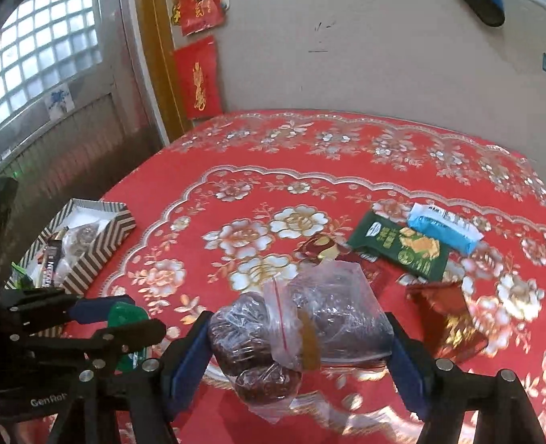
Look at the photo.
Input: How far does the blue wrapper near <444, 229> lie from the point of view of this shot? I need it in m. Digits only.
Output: 0.198
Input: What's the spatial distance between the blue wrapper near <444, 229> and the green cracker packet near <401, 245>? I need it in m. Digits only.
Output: 0.051
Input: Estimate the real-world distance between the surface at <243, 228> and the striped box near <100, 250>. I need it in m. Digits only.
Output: 0.188
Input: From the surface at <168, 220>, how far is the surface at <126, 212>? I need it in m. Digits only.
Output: 0.062
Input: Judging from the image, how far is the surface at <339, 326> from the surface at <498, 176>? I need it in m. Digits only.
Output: 0.429
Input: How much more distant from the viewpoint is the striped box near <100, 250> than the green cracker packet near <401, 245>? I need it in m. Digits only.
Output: 0.052
